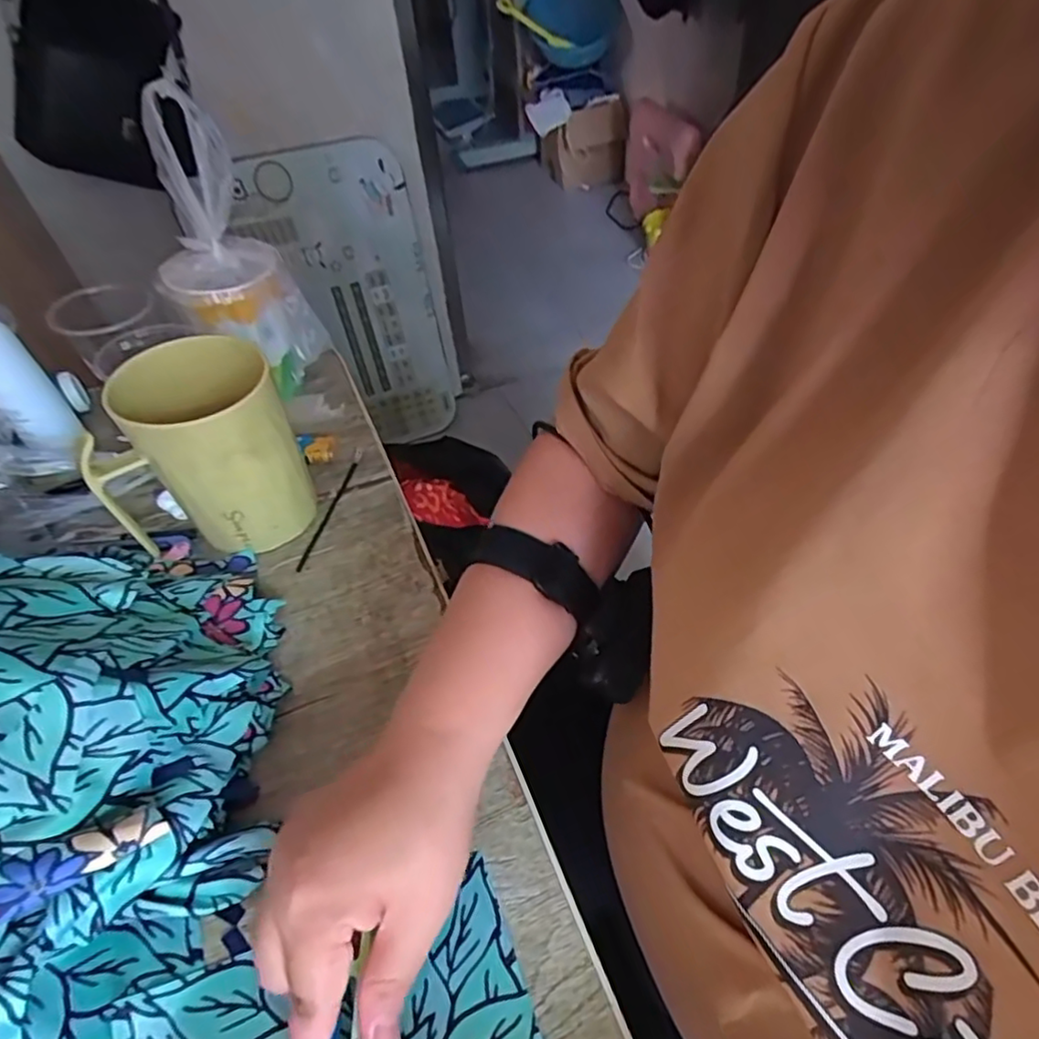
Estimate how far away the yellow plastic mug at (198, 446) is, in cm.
38.4
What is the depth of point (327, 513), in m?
0.433
